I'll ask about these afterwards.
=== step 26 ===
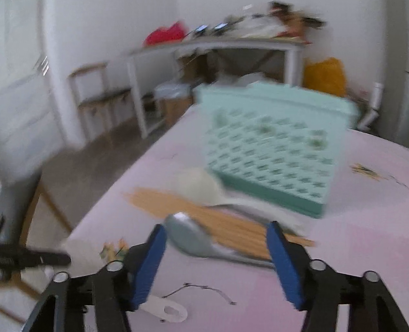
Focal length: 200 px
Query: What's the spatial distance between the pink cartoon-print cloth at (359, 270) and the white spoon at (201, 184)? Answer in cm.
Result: roughly 23.4 cm
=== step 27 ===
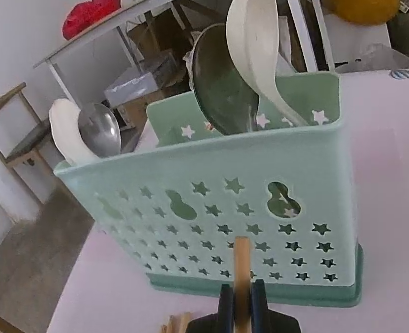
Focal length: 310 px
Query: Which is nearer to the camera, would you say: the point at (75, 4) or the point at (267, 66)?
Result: the point at (267, 66)
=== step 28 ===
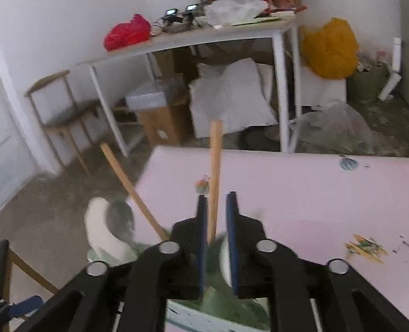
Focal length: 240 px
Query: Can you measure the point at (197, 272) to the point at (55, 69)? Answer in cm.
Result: roughly 192.6 cm
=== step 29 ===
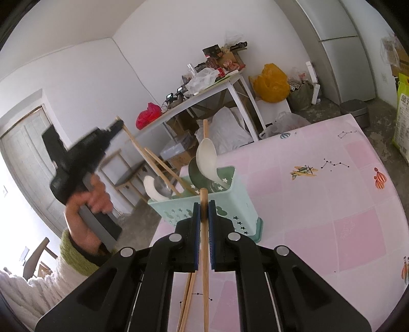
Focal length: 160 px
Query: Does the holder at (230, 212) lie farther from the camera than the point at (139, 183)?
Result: no
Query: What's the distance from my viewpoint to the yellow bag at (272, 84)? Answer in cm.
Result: roughly 132.5 cm
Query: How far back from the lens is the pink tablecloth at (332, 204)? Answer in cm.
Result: roughly 21.3 cm
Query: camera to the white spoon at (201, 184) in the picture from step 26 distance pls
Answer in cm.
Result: roughly 26.8 cm
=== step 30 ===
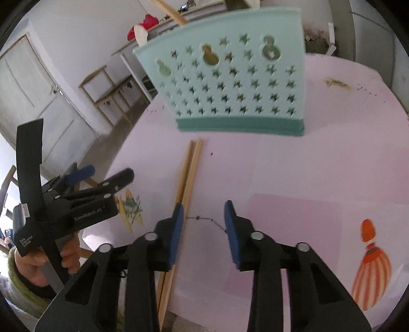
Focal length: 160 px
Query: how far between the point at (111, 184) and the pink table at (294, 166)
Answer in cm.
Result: roughly 18.7 cm
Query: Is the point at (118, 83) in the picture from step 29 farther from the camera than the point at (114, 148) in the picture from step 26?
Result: yes
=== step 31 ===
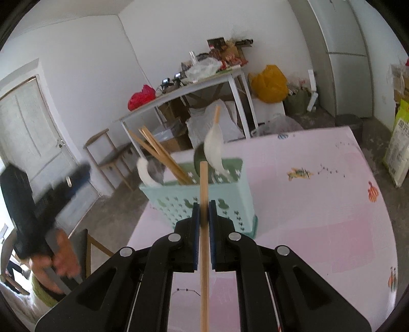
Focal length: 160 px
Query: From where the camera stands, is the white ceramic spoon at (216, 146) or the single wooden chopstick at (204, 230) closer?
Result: the single wooden chopstick
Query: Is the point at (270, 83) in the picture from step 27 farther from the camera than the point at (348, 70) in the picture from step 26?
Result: no
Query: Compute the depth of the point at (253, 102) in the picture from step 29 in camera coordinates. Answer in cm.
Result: roughly 131.6 cm
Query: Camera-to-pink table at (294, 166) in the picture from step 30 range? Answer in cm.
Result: roughly 14.2 cm
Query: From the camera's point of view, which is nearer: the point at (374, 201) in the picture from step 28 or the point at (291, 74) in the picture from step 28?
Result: the point at (374, 201) in the picture from step 28
